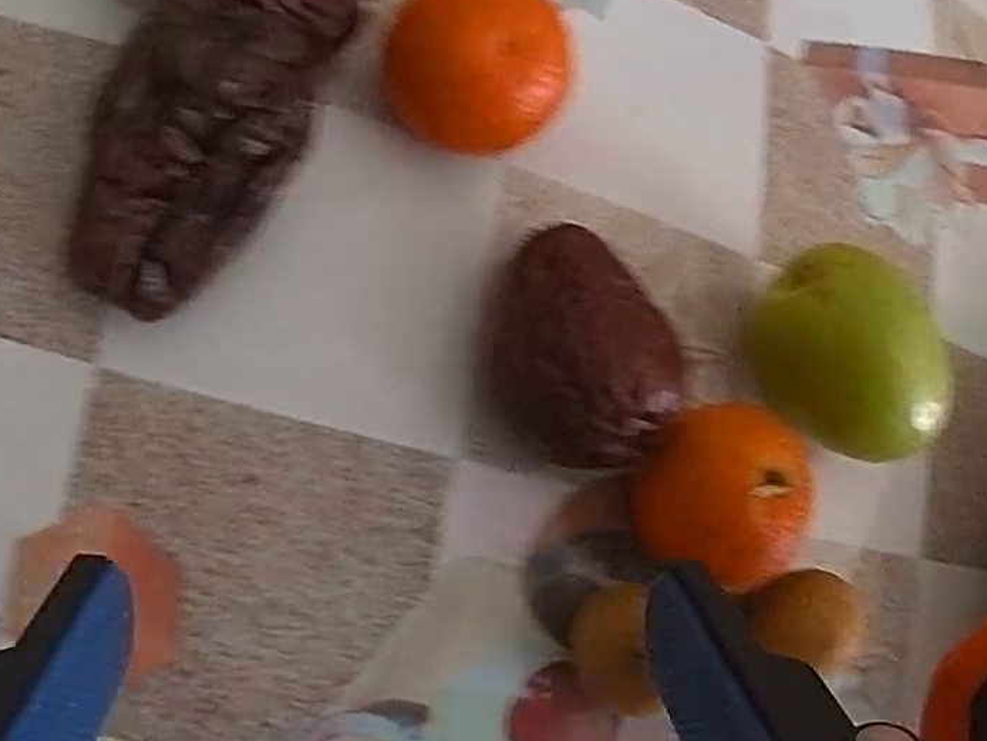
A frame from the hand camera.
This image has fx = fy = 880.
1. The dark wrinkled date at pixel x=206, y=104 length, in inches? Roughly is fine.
2 in.
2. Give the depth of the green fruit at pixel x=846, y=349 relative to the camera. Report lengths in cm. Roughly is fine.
15 cm.
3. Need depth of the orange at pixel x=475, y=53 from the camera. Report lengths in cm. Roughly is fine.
14 cm.
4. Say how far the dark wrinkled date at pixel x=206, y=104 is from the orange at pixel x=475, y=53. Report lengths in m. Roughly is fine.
0.05 m.
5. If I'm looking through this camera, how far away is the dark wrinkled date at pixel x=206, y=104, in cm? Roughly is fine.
12 cm.
